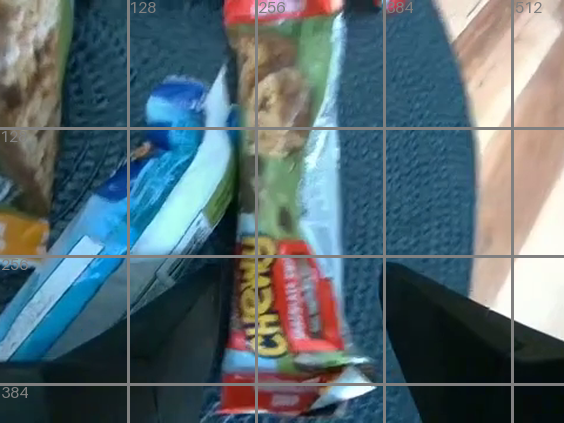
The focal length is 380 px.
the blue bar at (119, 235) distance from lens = 8.9 cm.
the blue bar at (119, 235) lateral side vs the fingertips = Left.
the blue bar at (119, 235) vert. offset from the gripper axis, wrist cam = Up by 2.0 cm.
